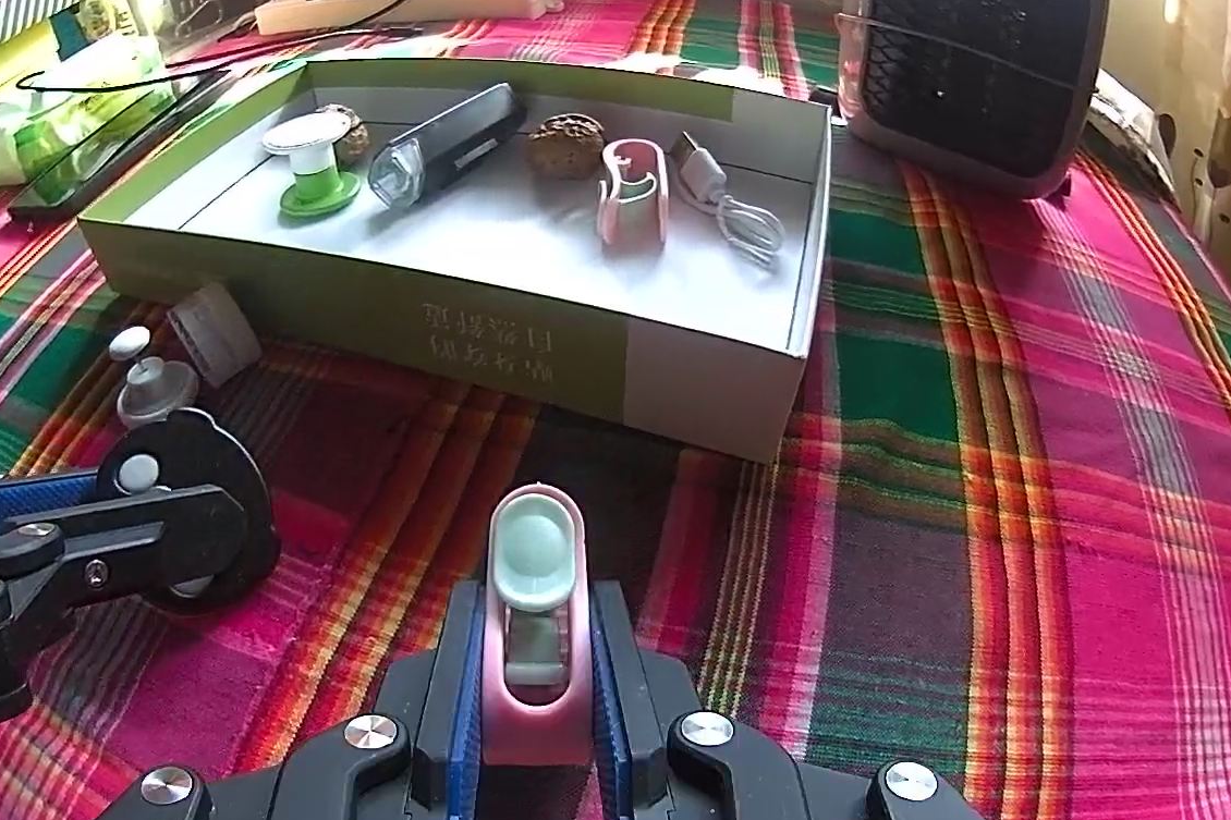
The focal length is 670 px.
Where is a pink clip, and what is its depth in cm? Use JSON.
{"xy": [535, 718], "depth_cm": 9.9}
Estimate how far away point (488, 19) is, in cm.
40.9
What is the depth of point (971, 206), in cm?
23.0
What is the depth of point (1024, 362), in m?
0.170
